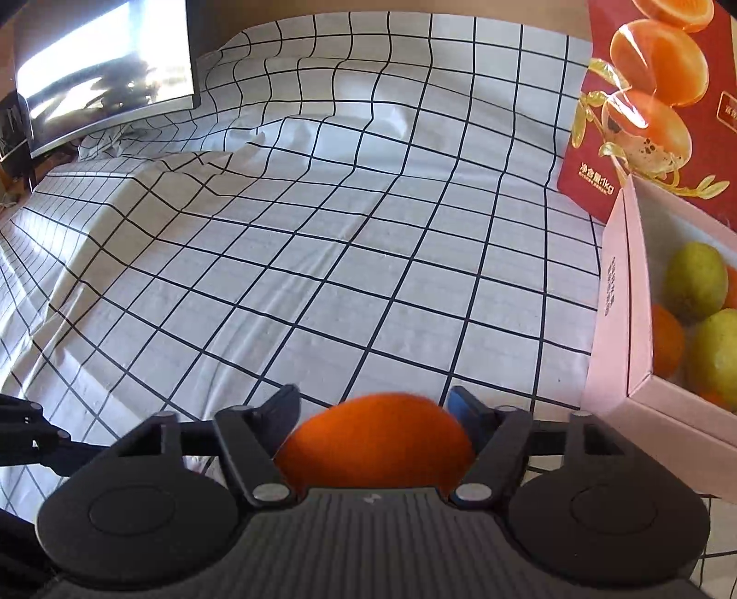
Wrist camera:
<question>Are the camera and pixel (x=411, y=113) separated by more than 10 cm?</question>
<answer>Yes.</answer>
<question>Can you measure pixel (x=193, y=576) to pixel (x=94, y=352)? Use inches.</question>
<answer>Straight line: 9.6 in.</answer>
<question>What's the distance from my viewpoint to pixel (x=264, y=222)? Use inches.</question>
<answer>Close to 10.9 in.</answer>
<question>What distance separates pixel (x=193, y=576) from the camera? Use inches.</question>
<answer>Roughly 1.3 in.</answer>
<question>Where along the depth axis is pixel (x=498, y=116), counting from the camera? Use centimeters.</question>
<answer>Maybe 28.6 cm.</answer>
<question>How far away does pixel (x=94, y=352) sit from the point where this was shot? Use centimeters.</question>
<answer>Pixel (x=94, y=352) sits about 19.5 cm away.</answer>
